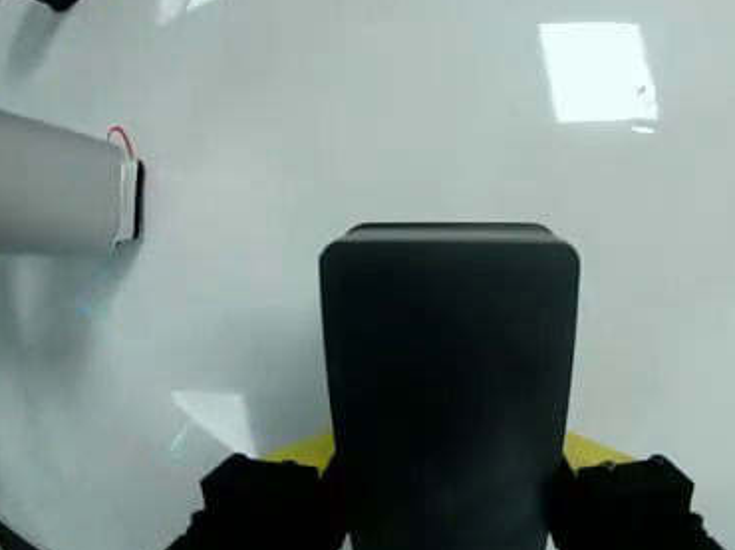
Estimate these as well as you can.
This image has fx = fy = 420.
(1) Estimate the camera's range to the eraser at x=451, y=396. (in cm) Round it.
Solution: The camera is 7 centimeters from the eraser at x=451, y=396.
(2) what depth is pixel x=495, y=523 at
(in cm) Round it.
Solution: I'd estimate 8 centimeters.
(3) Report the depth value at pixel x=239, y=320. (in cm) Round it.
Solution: 17 centimeters, roughly.
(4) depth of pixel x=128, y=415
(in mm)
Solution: 193 millimeters or so.
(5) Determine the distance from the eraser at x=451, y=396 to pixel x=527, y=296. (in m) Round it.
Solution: Estimated: 0.02 meters.
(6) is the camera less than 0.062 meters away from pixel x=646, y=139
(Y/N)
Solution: N
